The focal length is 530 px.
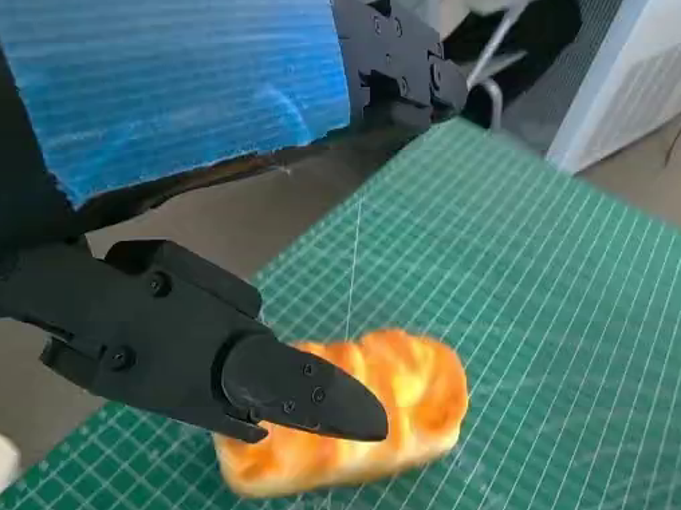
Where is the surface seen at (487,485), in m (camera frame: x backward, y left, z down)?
(-0.238, -0.069, 0.108)

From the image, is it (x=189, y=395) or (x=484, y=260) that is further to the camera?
(x=484, y=260)

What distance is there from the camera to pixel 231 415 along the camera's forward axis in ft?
0.311

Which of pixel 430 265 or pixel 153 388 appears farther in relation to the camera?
pixel 430 265

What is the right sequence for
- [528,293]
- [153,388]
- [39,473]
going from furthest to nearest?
[528,293] > [39,473] > [153,388]

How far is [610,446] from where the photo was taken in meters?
0.260

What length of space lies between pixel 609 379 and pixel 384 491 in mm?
150

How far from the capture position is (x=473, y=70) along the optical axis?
3.752 ft

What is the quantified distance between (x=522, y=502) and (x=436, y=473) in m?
0.042

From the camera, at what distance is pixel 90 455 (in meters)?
0.226

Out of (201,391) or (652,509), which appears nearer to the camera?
(201,391)

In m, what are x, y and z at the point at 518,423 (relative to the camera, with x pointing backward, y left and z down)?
(-0.262, -0.091, 0.087)

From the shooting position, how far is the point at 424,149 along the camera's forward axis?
420 mm

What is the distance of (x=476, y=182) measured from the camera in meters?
0.398

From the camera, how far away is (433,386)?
233 mm

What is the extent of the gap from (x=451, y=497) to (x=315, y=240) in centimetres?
17.1

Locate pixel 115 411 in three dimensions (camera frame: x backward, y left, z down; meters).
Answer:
(-0.240, 0.102, 0.072)

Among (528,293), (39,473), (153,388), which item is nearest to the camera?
(153,388)

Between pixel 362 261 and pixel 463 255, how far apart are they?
69mm

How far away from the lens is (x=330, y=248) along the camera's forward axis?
13.05 inches

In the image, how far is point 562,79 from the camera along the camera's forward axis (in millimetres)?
1482

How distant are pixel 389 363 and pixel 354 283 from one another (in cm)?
8.9

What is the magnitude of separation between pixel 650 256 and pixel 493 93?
95.8cm
